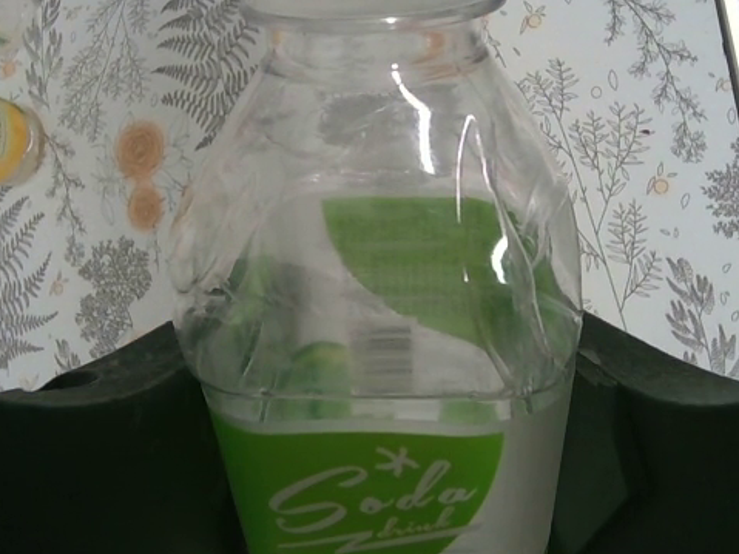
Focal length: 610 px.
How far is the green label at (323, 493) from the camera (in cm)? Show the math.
Physical span ≈ 3.4 cm
Opposite edges: (232, 488), (482, 503)
Span in pixels = √((482 - 232)² + (503 - 488)²) = 250 px
Distance = focal length × physical span / span in pixels = 610 × 3.4 / 250 = 8.3 cm
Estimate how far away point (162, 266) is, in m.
0.41
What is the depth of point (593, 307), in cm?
33.0
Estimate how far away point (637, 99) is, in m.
0.33
